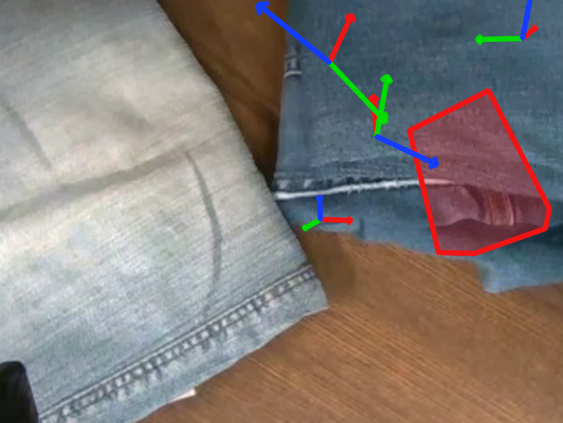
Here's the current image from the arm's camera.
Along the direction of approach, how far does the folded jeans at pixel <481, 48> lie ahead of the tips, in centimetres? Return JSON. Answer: {"value_cm": 18.1}
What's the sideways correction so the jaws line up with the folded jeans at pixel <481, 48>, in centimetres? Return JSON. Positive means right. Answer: {"right_cm": 7.3}
